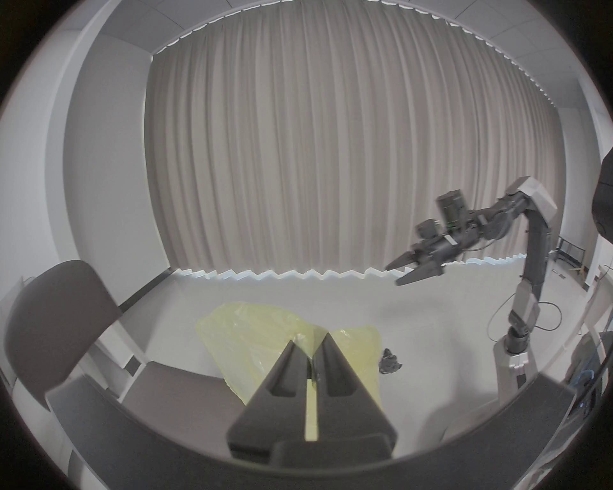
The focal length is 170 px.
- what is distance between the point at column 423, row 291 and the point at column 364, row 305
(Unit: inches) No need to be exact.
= 22
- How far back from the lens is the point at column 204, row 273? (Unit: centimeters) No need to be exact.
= 171
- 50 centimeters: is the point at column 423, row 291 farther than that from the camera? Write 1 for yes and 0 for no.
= 1
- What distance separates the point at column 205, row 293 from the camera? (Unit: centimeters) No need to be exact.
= 138
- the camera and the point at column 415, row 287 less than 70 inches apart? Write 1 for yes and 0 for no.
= 1
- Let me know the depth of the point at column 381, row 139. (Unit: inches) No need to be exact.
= 43
